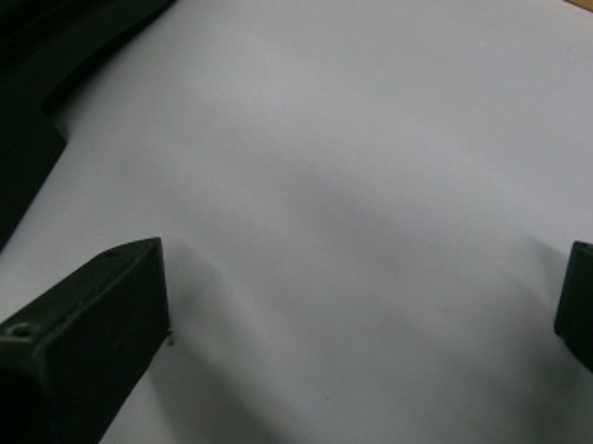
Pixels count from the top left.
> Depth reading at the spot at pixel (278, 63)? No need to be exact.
0.16 m
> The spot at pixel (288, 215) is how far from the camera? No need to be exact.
0.13 m
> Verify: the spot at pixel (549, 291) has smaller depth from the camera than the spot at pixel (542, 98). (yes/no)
yes
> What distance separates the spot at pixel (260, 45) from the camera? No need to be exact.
0.16 m
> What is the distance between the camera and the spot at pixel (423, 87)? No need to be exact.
0.15 m
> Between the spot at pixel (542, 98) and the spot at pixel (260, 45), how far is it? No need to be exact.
0.11 m
